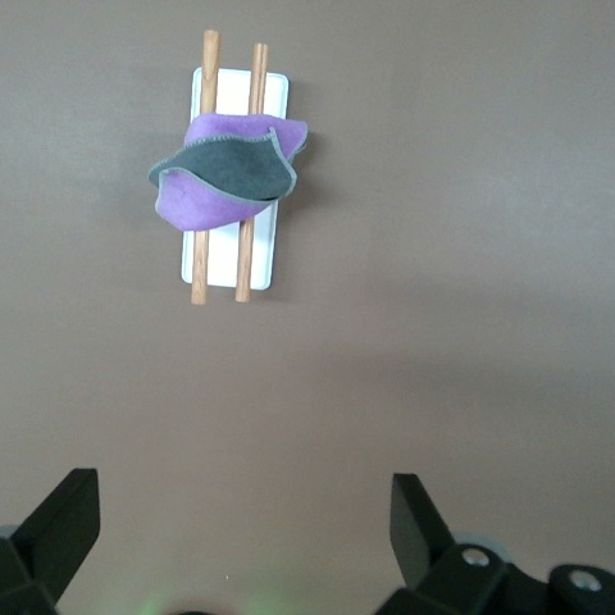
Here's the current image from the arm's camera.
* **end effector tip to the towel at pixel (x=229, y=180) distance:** 32.5 centimeters.
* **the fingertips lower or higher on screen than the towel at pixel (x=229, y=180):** Lower.
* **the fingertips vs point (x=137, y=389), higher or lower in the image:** Lower.
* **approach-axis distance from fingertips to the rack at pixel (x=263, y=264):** 42.2 centimeters.
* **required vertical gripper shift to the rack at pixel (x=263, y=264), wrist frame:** 8.2 centimeters up.
